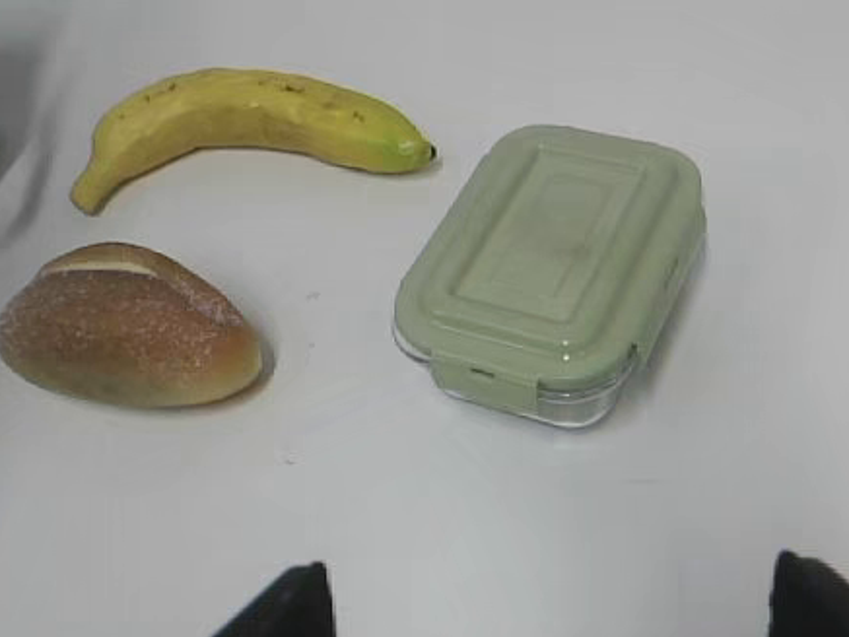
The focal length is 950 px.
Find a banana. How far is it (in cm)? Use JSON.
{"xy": [245, 121], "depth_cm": 51.6}
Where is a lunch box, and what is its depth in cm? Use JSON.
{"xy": [554, 268], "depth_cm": 38.5}
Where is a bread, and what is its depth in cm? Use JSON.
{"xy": [123, 327], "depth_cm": 39.1}
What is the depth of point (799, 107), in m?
0.52
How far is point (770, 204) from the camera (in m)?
0.48
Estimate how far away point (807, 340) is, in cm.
42.9
